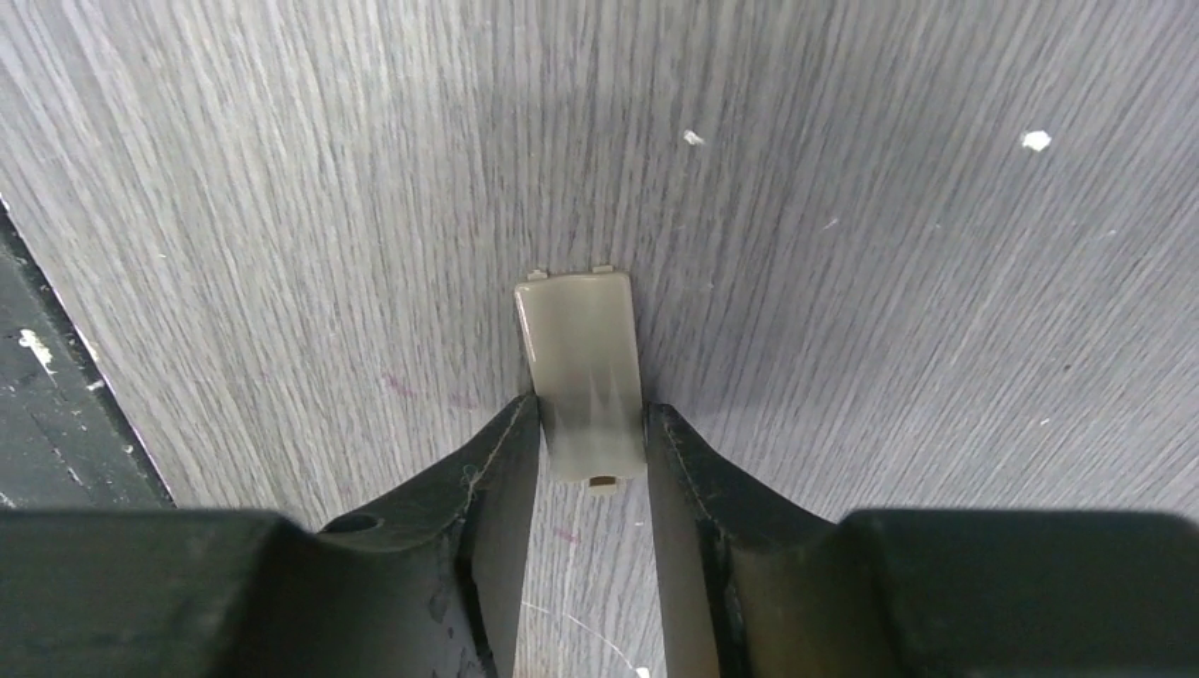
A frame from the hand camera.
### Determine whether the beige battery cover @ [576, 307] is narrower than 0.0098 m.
no

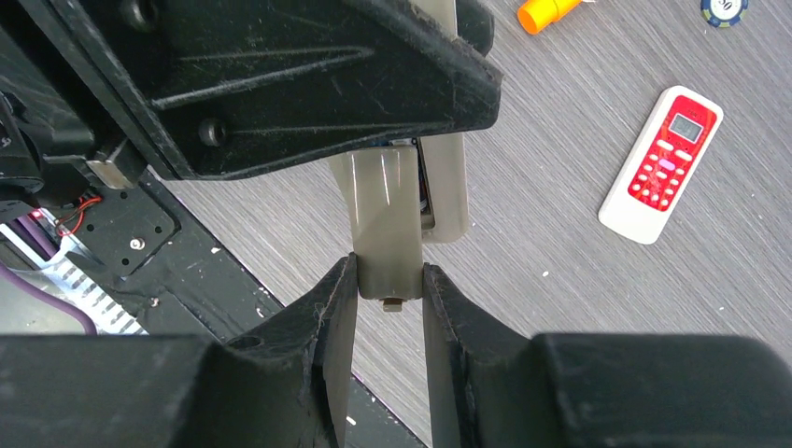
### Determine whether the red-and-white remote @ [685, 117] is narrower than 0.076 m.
yes

